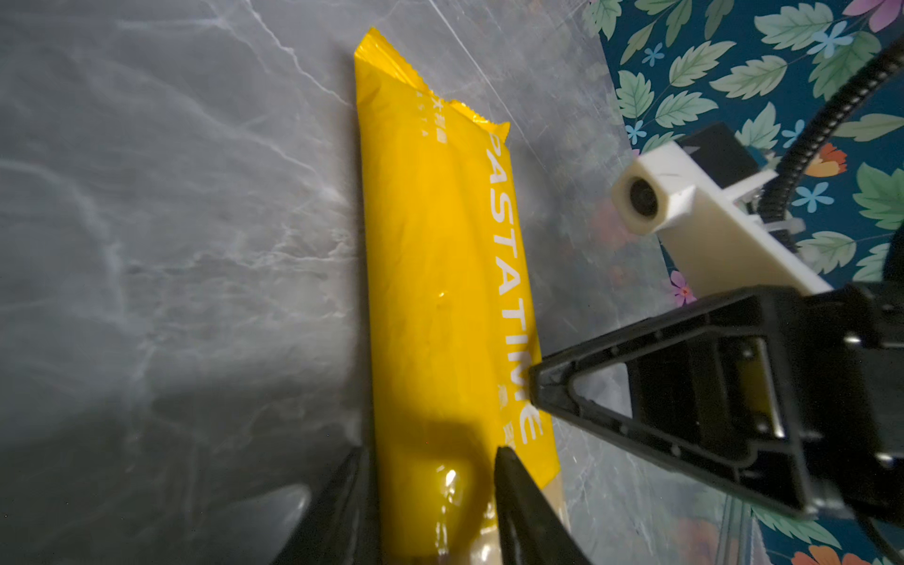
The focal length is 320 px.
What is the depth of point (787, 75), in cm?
39.1
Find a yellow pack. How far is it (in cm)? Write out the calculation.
Pixel: (453, 334)
Edges: (444, 100), (473, 541)
Apparent size = √((473 − 444)² + (541 − 100)²) = 442 px
Physical size ≈ 14.3 cm
Depth = focal length × physical size ÷ apparent size = 320 × 14.3 ÷ 442 = 10.4 cm
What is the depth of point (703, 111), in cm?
45.0
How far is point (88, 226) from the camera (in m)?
0.071
